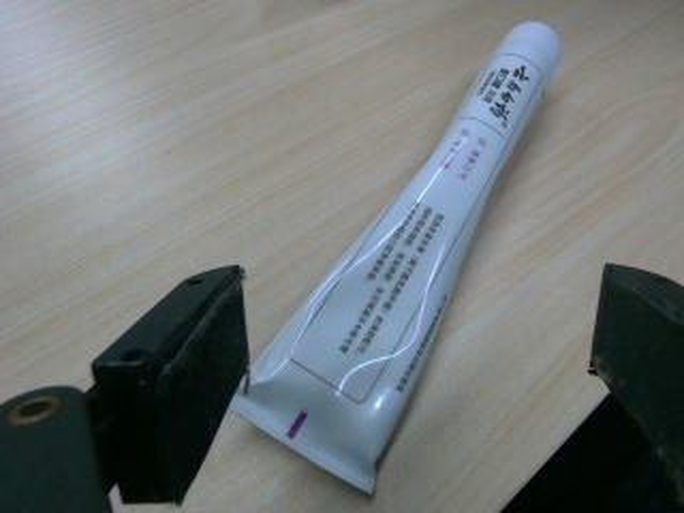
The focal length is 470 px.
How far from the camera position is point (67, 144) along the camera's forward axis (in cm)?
21.4

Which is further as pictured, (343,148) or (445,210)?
(343,148)

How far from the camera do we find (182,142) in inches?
8.29

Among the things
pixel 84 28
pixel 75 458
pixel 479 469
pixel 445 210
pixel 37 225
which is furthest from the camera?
pixel 84 28

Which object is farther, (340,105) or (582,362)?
(340,105)

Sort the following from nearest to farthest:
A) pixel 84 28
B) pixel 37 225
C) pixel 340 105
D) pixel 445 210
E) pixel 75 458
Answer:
pixel 75 458 → pixel 445 210 → pixel 37 225 → pixel 340 105 → pixel 84 28

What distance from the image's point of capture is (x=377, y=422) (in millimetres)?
128

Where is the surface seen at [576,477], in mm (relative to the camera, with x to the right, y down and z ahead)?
(66, 63, 125)

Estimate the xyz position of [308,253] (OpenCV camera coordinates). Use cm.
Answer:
(-1.2, -0.1, 17.1)

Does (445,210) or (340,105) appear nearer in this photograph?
(445,210)

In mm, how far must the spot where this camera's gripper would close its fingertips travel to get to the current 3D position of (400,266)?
31

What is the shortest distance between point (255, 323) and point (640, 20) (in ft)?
0.883

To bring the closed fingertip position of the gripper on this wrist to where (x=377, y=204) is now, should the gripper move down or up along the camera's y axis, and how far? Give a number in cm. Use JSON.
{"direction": "up", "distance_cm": 2.8}

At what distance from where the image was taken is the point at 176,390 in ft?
0.227

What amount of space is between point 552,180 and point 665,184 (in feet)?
0.153

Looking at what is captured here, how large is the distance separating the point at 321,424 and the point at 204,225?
92mm

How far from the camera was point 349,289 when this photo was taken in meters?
0.140

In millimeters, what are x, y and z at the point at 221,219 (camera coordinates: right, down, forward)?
(-46, -14, 184)

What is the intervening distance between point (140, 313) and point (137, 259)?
23 mm

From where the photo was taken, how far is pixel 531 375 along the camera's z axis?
5.46 inches

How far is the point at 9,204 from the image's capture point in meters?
0.195

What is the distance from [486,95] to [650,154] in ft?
0.267

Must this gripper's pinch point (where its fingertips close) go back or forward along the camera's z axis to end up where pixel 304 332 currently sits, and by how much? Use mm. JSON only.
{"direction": "forward", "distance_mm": 23}

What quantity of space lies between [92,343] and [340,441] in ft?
0.290

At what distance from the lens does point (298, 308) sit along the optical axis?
0.517 ft

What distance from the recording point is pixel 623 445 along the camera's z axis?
0.417 ft

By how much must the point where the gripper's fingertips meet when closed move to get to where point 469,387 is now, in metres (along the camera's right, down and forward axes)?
(0.019, 0.033, 0.026)
